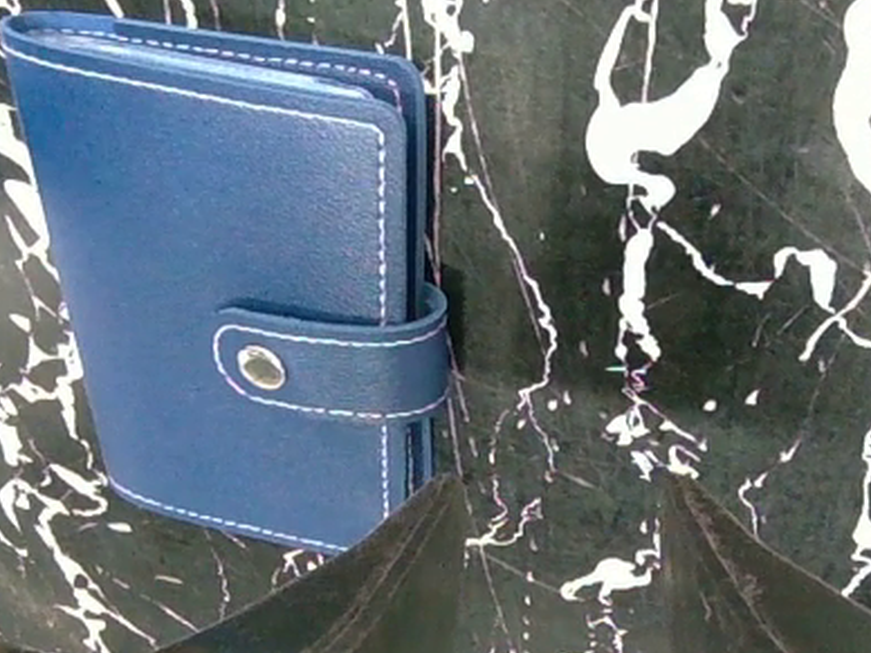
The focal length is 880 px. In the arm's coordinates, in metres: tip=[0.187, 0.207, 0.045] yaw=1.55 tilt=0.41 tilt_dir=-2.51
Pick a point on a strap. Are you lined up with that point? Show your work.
Strap: pixel (376, 373)
Spot straight below the gripper: (603, 400)
Gap right in the picture ≈ -0.038 m
Gap up in the picture ≈ 0.012 m
Picture right, in the arm's axes = (cos(yaw), sin(yaw)) = (cos(1.55), sin(1.55)) = (0.021, 1.000)
Picture up, in the arm's axes = (-sin(yaw), cos(yaw)) = (-1.000, 0.021)
Move = gap right · picture right + gap up · picture up = -0.038 · (0.021, 1.000) + 0.012 · (-1.000, 0.021) = (-0.013, -0.038) m
New position = tip + move = (0.187, 0.207) + (-0.013, -0.038) = (0.174, 0.169) m
Length of the move = √((-0.013)² + (-0.038)²) = 0.040 m
Lined up (within 0.02 m)? 0.040 ≥ 0.02, so no
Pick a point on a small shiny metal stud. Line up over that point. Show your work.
Small shiny metal stud: pixel (261, 366)
Spot straight below the gripper: (603, 400)
Gap right in the picture ≈ -0.061 m
Gap up in the picture ≈ 0.012 m
Picture right, in the arm's axes = (cos(yaw), sin(yaw)) = (cos(1.55), sin(1.55)) = (0.021, 1.000)
Picture up, in the arm's axes = (-sin(yaw), cos(yaw)) = (-1.000, 0.021)
Move = gap right · picture right + gap up · picture up = -0.061 · (0.021, 1.000) + 0.012 · (-1.000, 0.021) = (-0.013, -0.061) m
New position = tip + move = (0.187, 0.207) + (-0.013, -0.061) = (0.174, 0.146) m
Length of the move = √((-0.013)² + (-0.061)²) = 0.062 m
Lined up to begin with (within 0.02 m)? 0.062 ≥ 0.02, so no
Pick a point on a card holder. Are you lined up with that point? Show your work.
Card holder: pixel (232, 180)
Spot straight below the gripper: (603, 400)
Gap right in the picture ≈ -0.061 m
Gap up in the picture ≈ 0.047 m
Picture right, in the arm's axes = (cos(yaw), sin(yaw)) = (cos(1.55), sin(1.55)) = (0.021, 1.000)
Picture up, in the arm's axes = (-sin(yaw), cos(yaw)) = (-1.000, 0.021)
Move = gap right · picture right + gap up · picture up = -0.061 · (0.021, 1.000) + 0.047 · (-1.000, 0.021) = (-0.048, -0.060) m
New position = tip + move = (0.187, 0.207) + (-0.048, -0.060) = (0.139, 0.147) m
Length of the move = √((-0.048)² + (-0.060)²) = 0.077 m
Lined up (within 0.02 m)? 0.077 ≥ 0.02, so no
